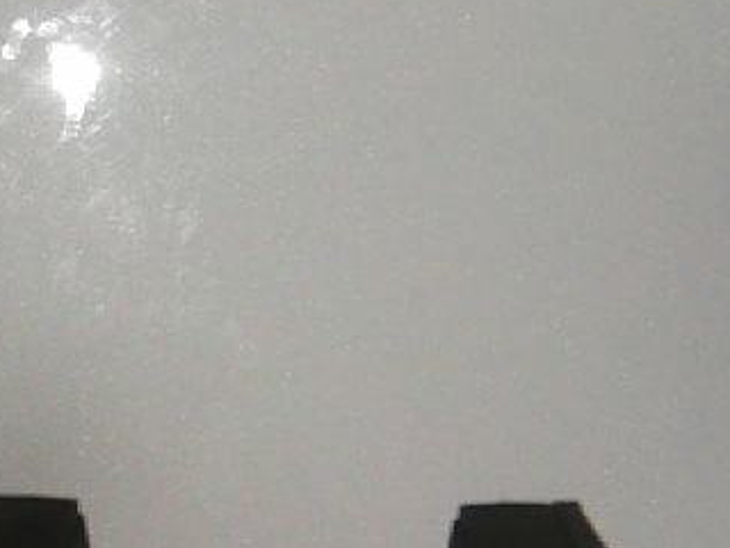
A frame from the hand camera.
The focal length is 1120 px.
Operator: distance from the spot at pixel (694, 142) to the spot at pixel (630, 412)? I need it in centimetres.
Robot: I get 7.8 centimetres.
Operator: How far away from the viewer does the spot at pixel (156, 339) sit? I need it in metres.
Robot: 0.280 metres, roughly.
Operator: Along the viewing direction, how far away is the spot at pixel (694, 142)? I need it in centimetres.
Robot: 31.3 centimetres, roughly.
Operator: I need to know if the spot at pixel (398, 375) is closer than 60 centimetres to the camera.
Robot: Yes
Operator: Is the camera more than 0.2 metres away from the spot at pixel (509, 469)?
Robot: Yes
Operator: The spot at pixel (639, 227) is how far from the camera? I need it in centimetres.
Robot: Somewhere near 30.3 centimetres.
